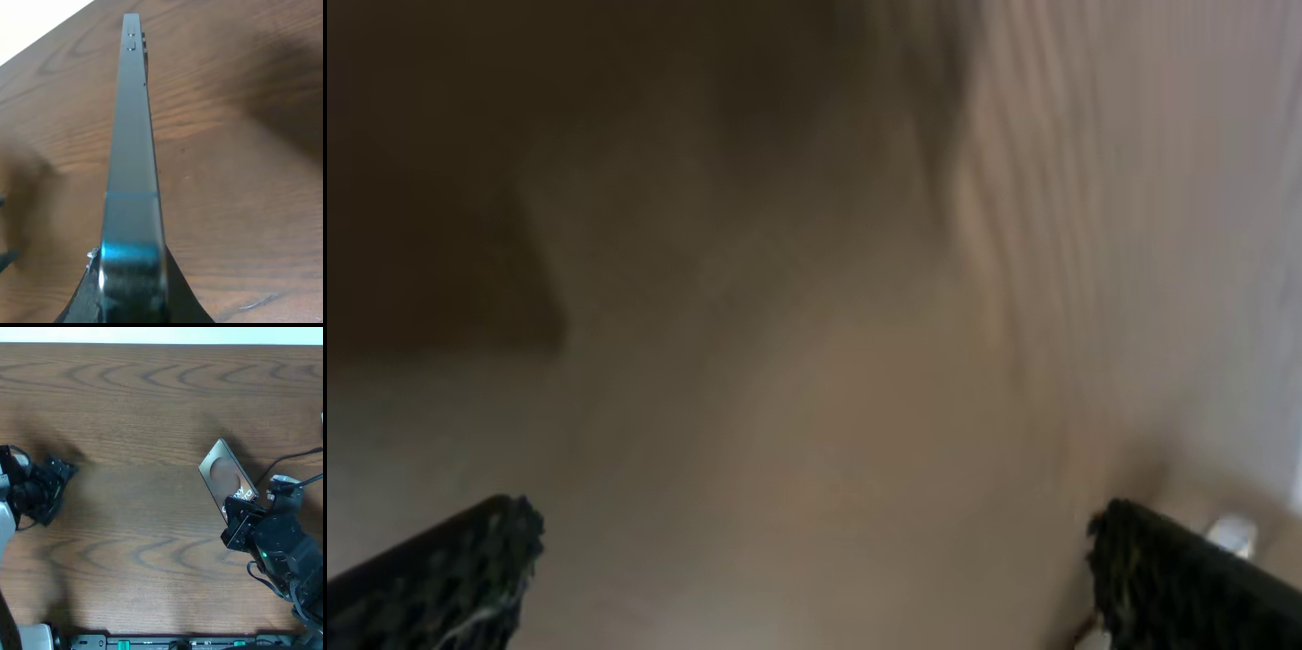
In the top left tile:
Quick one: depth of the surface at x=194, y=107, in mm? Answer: That's 391mm.
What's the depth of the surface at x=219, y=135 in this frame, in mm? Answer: Somewhere near 361mm.
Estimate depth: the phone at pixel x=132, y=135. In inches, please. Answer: I'd estimate 3.4in.
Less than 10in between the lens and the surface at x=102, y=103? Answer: No
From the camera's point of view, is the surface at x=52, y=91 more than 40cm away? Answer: Yes
